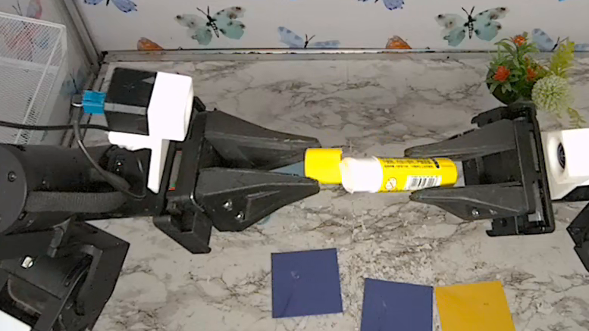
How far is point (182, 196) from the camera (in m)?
0.374
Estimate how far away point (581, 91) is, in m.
1.183
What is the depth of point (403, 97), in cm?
117.1
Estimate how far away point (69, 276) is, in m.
0.413
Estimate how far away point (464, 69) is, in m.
1.221
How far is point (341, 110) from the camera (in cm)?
114.5
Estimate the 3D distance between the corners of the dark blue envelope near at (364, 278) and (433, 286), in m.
0.112
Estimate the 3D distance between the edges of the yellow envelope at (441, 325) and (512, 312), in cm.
11.3
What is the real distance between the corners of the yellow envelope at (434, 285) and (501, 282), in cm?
10.7
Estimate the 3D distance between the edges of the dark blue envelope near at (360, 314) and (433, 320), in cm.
11.4
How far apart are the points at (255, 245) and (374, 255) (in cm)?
20.0
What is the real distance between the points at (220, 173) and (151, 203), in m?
0.049
